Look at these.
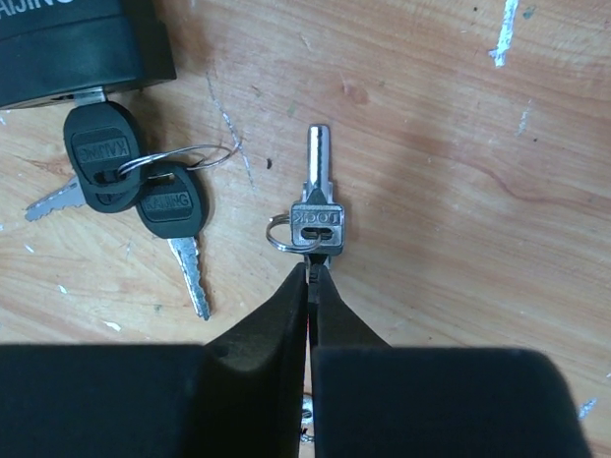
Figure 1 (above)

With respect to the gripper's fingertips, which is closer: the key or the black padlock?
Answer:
The key
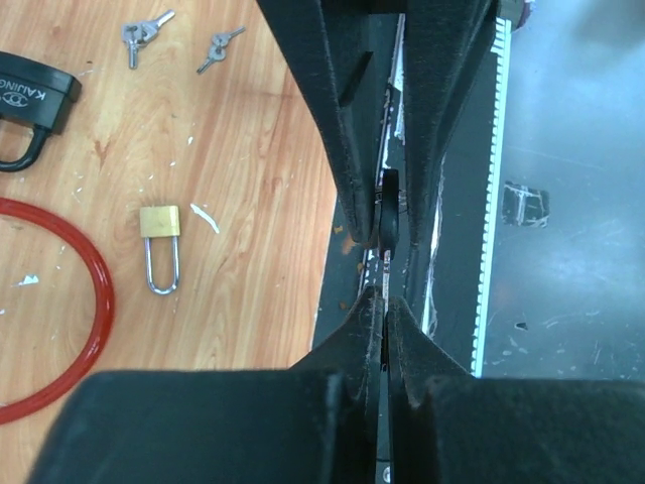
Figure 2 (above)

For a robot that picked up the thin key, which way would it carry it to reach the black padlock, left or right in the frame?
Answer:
Left
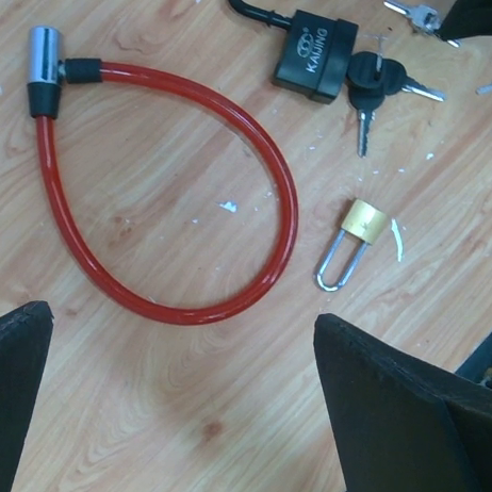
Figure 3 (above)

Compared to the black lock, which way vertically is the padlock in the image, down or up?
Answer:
Down
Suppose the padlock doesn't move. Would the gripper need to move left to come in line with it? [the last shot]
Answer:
No
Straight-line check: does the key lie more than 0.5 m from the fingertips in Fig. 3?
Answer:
No
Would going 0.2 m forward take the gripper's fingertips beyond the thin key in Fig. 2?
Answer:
No
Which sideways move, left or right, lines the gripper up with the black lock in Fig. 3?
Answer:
Right
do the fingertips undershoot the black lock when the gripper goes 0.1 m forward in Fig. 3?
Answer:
Yes
